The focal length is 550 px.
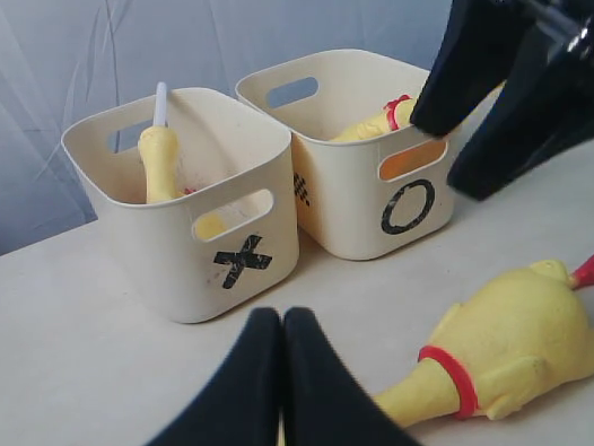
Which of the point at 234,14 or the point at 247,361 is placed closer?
the point at 247,361

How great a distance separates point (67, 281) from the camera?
608 mm

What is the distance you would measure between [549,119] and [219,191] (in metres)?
0.289

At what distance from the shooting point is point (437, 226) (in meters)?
0.601

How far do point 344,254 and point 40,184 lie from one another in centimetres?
49.2

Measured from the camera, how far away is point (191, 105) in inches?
25.95

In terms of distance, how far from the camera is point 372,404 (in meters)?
0.082

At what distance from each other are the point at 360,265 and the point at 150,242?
0.721 feet

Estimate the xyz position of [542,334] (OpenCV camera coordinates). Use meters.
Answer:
(0.167, 0.076, 0.391)

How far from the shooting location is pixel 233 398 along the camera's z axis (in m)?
0.081

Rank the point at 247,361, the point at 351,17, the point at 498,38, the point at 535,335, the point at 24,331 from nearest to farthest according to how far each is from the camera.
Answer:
the point at 247,361
the point at 498,38
the point at 535,335
the point at 24,331
the point at 351,17

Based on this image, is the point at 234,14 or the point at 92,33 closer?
the point at 92,33

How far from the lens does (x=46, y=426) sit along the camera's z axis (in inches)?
17.85

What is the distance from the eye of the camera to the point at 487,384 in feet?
1.270

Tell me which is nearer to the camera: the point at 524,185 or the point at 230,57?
the point at 524,185

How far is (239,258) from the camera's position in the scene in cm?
50.9

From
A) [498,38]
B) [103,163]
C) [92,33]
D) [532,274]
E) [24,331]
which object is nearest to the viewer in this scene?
[498,38]

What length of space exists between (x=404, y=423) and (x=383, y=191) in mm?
213

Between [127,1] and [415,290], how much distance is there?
1.764 ft

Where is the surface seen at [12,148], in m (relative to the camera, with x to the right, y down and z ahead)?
(-0.395, -0.104, 0.762)

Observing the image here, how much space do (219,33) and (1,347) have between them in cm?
52.1

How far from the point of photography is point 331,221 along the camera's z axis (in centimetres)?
55.4

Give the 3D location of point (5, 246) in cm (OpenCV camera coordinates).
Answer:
(-44.5, 3.6, 84.2)
